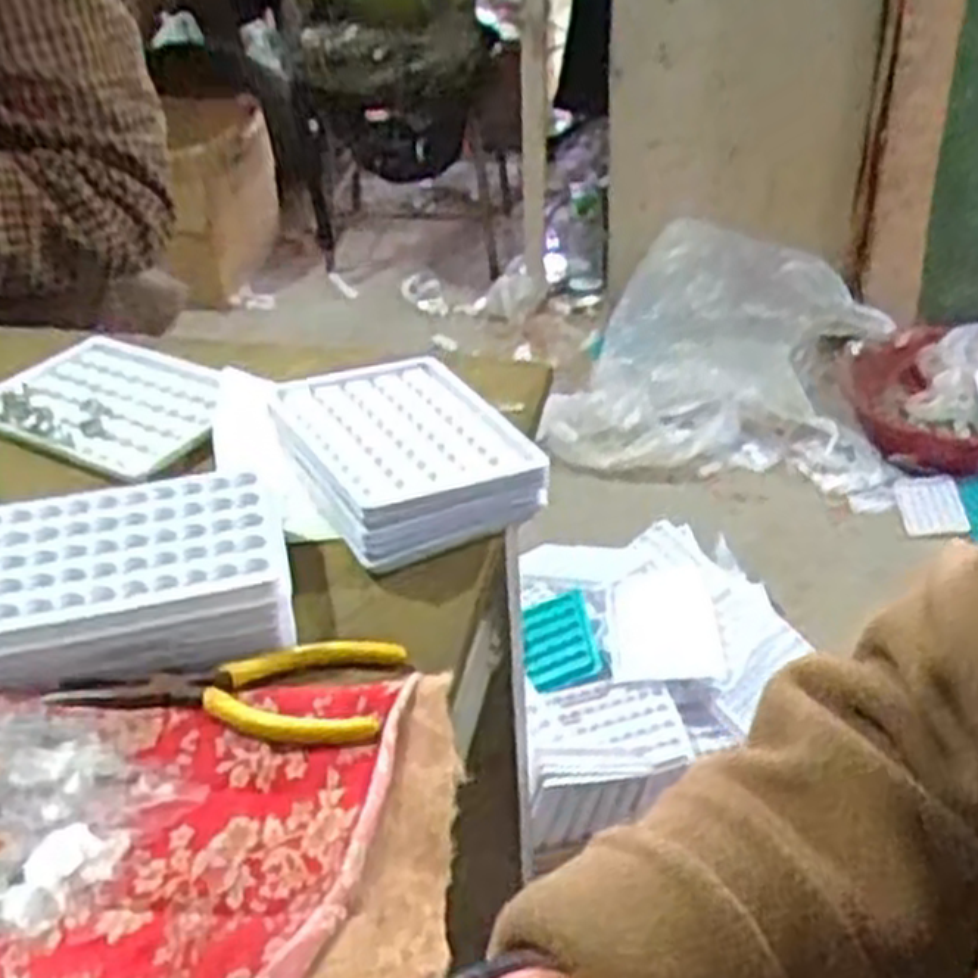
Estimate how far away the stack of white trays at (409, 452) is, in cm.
57.4
